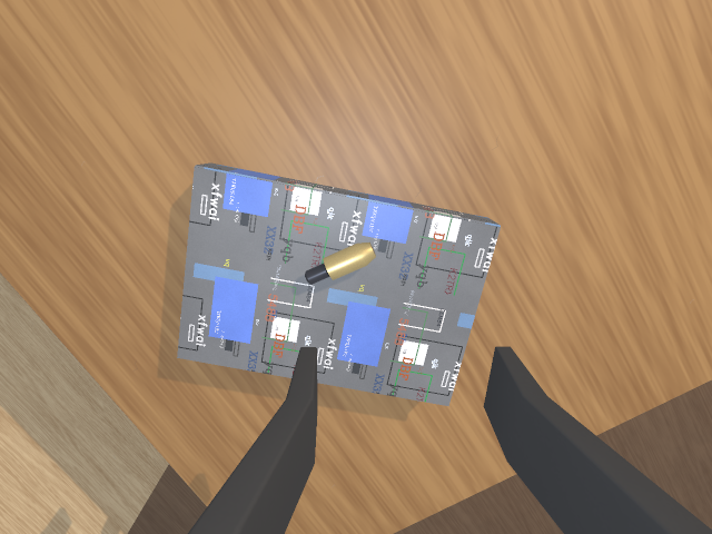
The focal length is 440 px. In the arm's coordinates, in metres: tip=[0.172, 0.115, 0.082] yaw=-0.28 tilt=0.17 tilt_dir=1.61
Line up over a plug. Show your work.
Plug: at (342, 263)
Going straight down, the gripper lands at: (383, 262)
Error right in the image ≈ -0.024 m
Error up in the image ≈ 0.003 m
Image right, in the arm's axes = (cos(yaw), sin(yaw)) = (cos(-0.28), sin(-0.28)) = (0.961, -0.276)
Image up, in the arm's axes = (-sin(yaw), cos(yaw)) = (0.276, 0.961)
Move = error right · image right + error up · image up = -0.024 · (0.961, -0.276) + 0.003 · (0.276, 0.961) = (-0.022, 0.010) m
Target = tip + move = (0.172, 0.115) + (-0.022, 0.010) = (0.150, 0.125) m
Distance to move = √((-0.022)² + 0.010²) = 0.024 m
Lined up before moving (within 0.02 m)? 0.024 ≥ 0.02, so no
